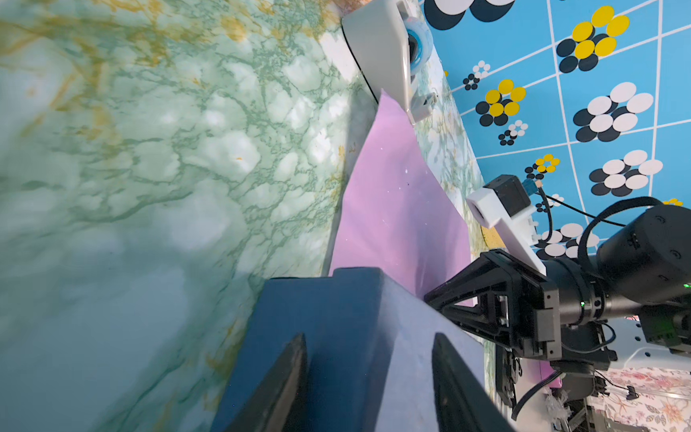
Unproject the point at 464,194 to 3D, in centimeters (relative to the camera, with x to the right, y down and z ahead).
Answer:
(20.9, -3.6, 45.1)

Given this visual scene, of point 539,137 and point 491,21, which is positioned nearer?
point 491,21

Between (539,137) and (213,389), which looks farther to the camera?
(539,137)

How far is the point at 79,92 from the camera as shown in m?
0.103

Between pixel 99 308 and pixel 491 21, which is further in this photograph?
pixel 491 21

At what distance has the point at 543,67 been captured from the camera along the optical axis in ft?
1.479

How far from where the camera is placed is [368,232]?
8.81 inches

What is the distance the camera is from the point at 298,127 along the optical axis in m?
0.181

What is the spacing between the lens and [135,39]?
117 millimetres

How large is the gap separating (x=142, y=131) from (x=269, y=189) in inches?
2.40

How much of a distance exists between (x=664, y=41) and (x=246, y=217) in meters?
0.653

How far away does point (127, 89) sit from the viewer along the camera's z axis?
0.373ft

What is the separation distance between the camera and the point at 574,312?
22.4 centimetres

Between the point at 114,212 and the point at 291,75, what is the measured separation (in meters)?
0.126

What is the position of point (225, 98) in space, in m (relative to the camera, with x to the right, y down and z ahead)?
(-0.063, -0.059, 0.145)

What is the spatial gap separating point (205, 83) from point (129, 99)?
0.112ft

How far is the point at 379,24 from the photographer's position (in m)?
0.220

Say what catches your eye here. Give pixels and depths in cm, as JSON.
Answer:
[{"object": "grey tape dispenser", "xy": [383, 50], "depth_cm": 23.0}]
